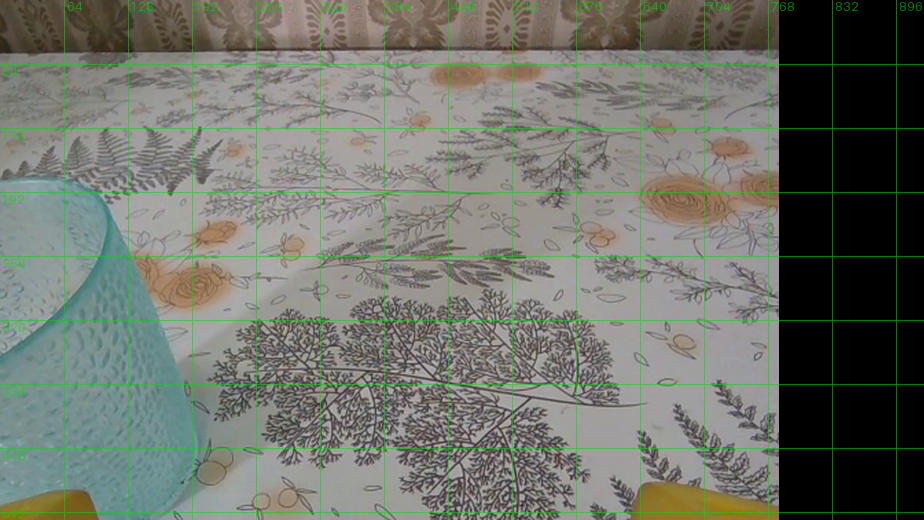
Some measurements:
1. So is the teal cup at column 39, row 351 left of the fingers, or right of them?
Left
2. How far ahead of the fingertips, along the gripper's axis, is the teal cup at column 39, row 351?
~2.4 cm
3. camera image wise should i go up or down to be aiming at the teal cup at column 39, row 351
Up
